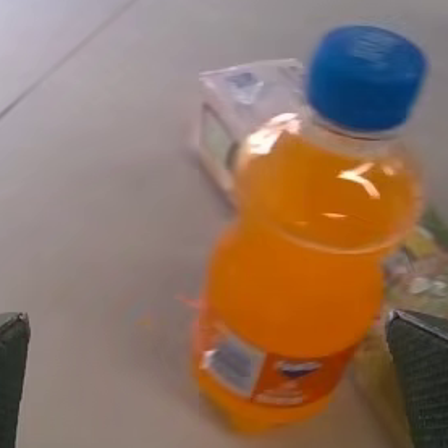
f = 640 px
**Range to the bottle (centimeters)? Return JSON.**
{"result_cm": 16.9}

**What does the bottle measure across (centimeters)? Return JSON.**
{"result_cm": 4.4}

